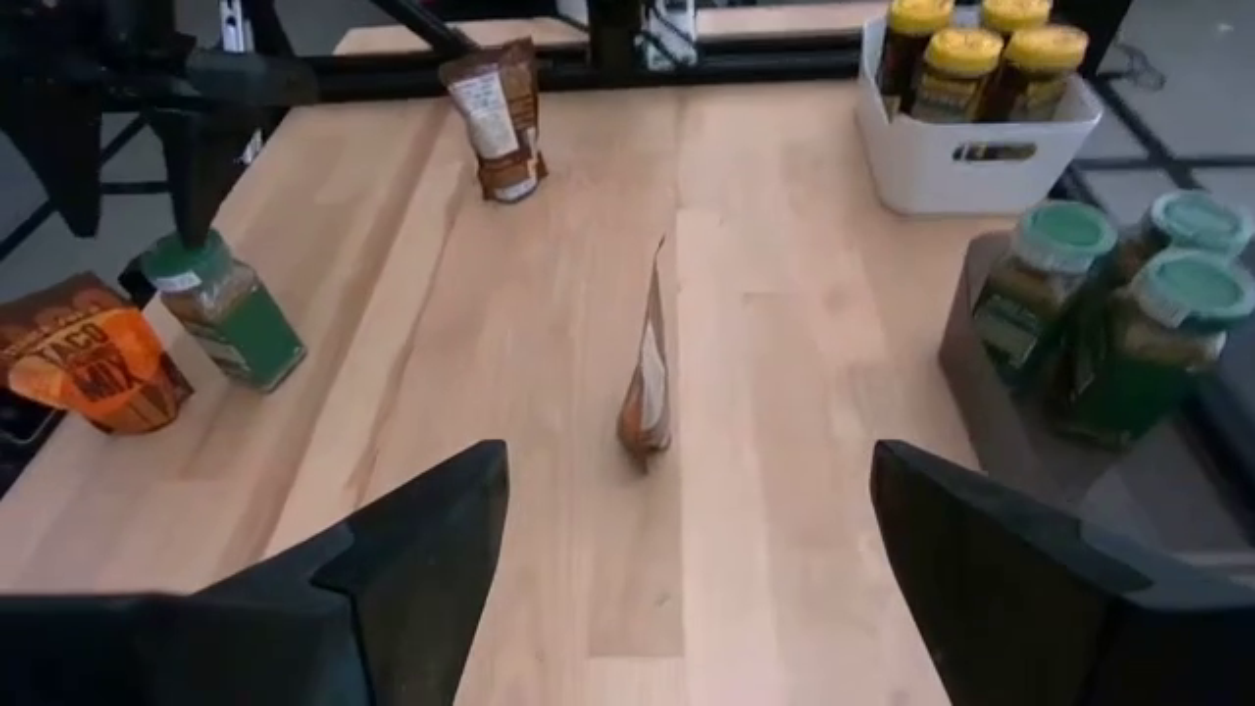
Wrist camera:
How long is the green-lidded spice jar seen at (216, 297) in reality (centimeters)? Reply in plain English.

The estimate for the length of the green-lidded spice jar seen at (216, 297) is 11.0 cm.

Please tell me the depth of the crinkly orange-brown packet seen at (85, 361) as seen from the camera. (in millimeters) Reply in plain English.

From where the picture was taken, the crinkly orange-brown packet seen at (85, 361) is about 366 mm away.

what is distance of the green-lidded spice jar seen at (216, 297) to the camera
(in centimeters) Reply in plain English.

The camera is separated from the green-lidded spice jar seen at (216, 297) by 37.1 cm.

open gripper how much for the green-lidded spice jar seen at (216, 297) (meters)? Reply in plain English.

To fit around the green-lidded spice jar seen at (216, 297), the fingers should spread 0.050 m.

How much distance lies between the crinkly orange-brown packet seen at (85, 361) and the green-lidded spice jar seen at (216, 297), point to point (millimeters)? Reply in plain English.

A string stretched from the crinkly orange-brown packet seen at (85, 361) to the green-lidded spice jar seen at (216, 297) would measure 83 mm.

